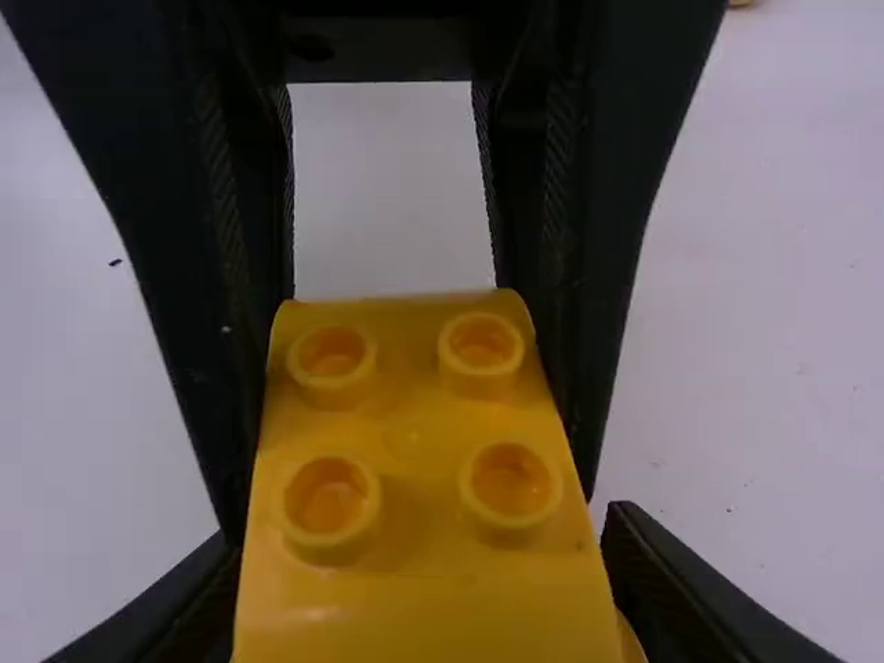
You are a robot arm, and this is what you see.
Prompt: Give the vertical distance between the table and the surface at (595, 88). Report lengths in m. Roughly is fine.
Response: About 0.09 meters

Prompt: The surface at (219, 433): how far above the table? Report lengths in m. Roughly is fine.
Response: About 0.06 meters

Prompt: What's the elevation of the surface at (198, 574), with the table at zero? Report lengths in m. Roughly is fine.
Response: About 0.04 meters

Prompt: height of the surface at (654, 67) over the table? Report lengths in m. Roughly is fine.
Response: About 0.09 meters

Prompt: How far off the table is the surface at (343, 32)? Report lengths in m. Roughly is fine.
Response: About 0.07 meters

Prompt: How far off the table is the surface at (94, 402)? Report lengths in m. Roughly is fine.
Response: About 0.00 meters

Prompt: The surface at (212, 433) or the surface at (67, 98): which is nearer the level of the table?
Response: The surface at (212, 433)

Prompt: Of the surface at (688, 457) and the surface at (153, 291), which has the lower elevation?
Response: The surface at (688, 457)

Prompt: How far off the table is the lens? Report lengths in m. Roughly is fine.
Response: About 0.11 meters

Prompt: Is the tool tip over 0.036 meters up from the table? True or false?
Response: False

